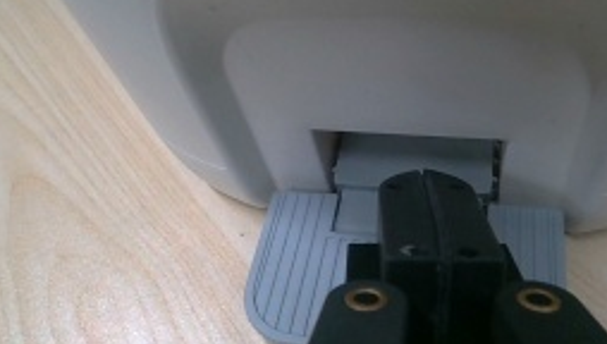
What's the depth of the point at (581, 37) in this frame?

0.071 meters

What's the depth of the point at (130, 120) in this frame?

0.169 meters

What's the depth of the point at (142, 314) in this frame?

0.126 meters

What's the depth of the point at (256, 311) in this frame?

0.090 meters

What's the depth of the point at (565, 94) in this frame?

0.084 meters

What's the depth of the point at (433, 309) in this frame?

0.073 meters

